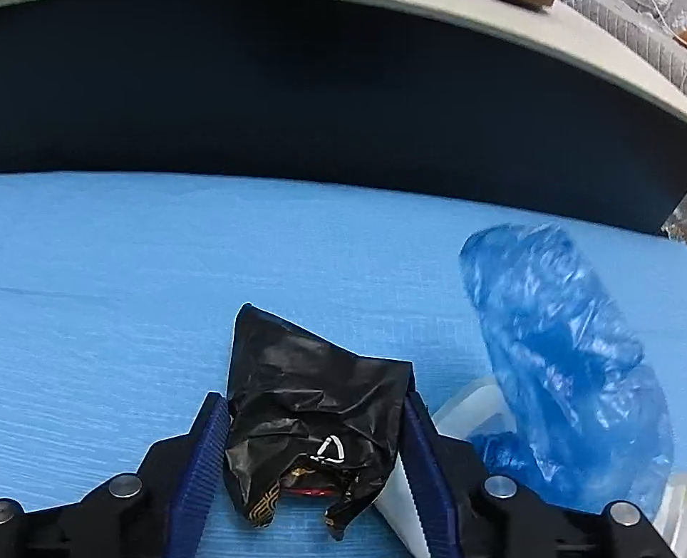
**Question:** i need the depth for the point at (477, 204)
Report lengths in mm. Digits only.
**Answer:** 239

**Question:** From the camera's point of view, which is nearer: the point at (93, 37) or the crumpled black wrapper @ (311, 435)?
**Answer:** crumpled black wrapper @ (311, 435)

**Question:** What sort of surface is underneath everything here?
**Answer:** It is a light blue surface with a finely lined texture.

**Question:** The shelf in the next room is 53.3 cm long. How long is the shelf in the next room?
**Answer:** The shelf in the next room is 53.3 cm long.

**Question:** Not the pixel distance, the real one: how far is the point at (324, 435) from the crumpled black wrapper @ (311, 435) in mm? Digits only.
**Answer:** 4

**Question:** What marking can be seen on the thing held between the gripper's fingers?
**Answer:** It has a white, rounded triangle-shaped outline printed on it.

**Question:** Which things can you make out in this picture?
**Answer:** I can see a crumpled black wrapper, a crinkled blue plastic bag, a whitish translucent item partly behind them, and two gripper fingers.

